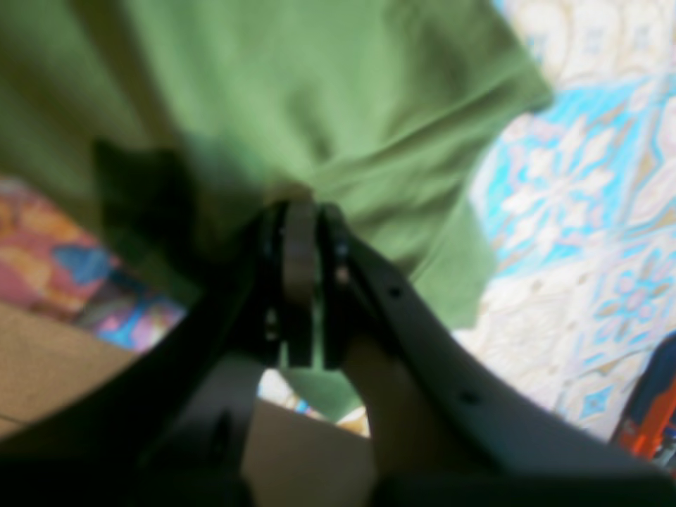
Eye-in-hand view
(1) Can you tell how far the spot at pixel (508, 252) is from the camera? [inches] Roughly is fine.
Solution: It's about 8 in away.
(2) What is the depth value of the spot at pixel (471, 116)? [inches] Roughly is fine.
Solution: 5 in.
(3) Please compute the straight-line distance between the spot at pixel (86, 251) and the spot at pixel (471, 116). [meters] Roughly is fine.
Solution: Roughly 0.13 m.
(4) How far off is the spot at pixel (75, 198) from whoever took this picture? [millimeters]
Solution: About 105 mm.
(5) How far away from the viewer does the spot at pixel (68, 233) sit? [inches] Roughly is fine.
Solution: Roughly 4 in.
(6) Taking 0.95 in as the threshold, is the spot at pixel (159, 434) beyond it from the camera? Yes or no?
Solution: Yes.
